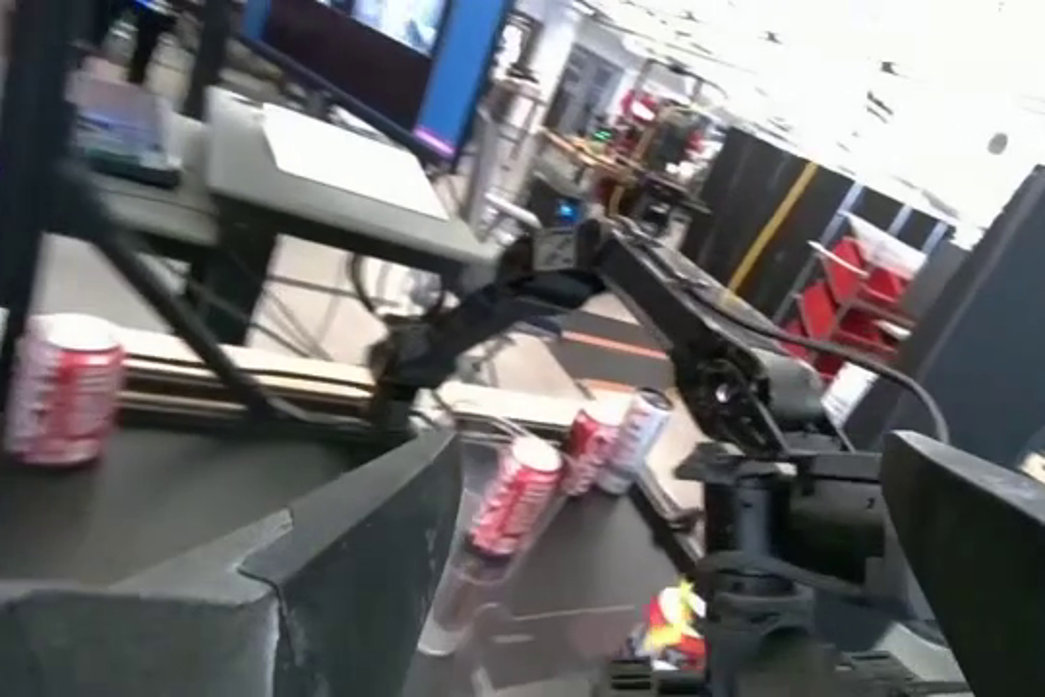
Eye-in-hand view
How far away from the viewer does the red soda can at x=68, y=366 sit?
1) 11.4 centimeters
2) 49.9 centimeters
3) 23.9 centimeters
2)
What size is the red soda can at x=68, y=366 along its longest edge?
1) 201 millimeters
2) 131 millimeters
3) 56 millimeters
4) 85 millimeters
2)
